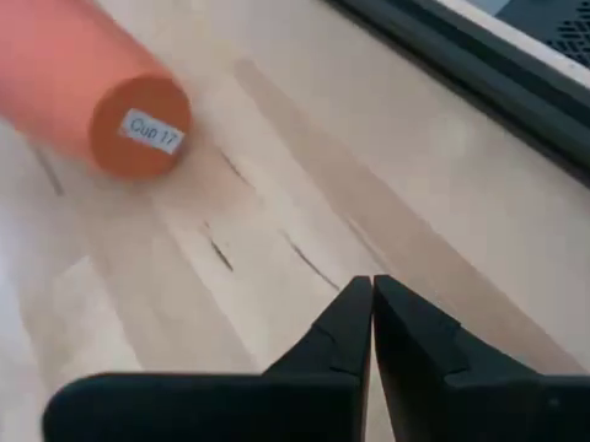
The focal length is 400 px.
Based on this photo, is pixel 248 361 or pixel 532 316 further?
pixel 248 361

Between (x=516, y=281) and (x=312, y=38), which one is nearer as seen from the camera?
(x=516, y=281)

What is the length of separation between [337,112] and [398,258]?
0.081m

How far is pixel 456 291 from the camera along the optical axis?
14.6 cm

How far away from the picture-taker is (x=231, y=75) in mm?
230

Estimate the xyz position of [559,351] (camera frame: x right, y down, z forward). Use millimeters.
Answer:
(90, 45, 127)

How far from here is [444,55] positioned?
0.559 feet

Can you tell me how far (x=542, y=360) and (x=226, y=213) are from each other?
0.145 meters

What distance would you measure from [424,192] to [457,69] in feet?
0.185

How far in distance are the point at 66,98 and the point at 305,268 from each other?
121mm

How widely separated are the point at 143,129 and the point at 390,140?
0.113m

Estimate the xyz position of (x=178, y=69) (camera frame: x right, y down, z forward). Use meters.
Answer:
(-0.070, -0.092, 0.248)

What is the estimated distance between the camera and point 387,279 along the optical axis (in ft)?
0.328

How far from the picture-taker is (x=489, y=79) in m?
0.158

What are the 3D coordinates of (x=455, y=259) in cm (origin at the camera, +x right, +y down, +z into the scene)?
(6.3, 1.5, 15.0)

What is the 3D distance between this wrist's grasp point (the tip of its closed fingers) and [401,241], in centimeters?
5.9

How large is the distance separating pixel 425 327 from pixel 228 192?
0.146m

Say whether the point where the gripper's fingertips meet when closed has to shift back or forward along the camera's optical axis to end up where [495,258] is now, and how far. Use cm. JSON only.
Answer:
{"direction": "forward", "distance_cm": 3.7}

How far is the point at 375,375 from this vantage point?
0.146 meters

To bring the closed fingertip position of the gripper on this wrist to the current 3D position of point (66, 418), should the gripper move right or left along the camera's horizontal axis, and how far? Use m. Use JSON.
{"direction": "left", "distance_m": 0.041}

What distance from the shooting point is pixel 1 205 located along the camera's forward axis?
0.255 metres

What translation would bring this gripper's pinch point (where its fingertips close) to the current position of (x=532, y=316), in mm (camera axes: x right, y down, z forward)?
(64, 15, 26)

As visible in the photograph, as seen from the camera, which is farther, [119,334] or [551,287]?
[119,334]

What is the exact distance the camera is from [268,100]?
0.214 meters

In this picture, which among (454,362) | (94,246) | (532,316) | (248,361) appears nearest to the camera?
(454,362)

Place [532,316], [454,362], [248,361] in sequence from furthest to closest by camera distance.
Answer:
[248,361] > [532,316] > [454,362]

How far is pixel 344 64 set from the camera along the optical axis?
0.672 ft
